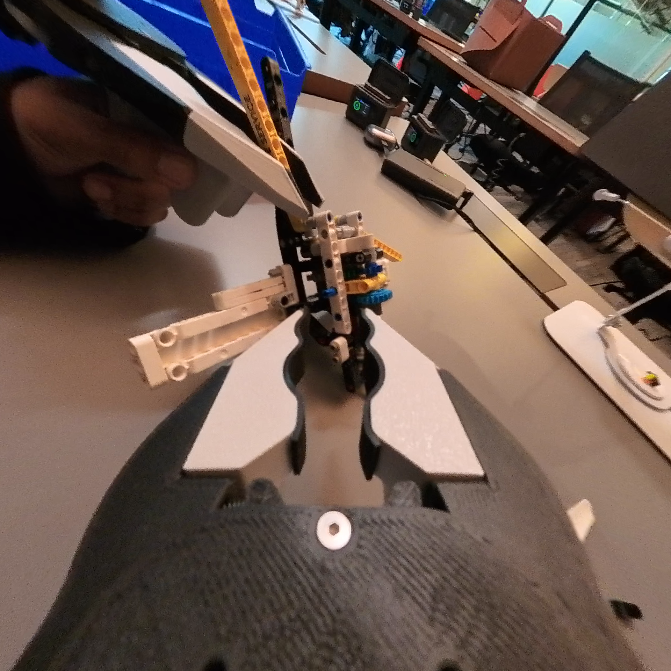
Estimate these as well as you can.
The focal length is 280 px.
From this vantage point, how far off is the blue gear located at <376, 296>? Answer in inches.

approximately 6.5 in

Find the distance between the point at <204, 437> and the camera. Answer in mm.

approximately 70 mm

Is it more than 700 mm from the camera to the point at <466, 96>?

yes

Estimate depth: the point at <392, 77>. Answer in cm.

approximately 50.3 cm

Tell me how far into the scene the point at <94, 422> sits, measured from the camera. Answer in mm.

approximately 142 mm

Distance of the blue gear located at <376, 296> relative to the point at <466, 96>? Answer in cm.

approximately 210.5 cm

